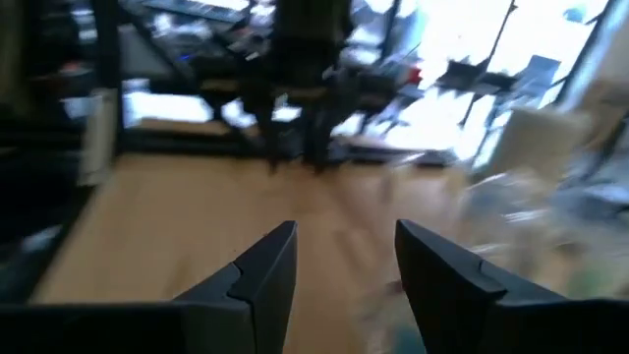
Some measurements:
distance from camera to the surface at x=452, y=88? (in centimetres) around 281.4 cm
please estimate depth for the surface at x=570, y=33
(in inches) around 152.4 in
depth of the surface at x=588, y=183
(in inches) around 130.2 in
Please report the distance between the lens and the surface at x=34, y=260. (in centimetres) around 32.2 cm
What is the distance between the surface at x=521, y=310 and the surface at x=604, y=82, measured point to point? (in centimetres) around 530.4 cm
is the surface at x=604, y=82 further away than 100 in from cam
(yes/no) yes
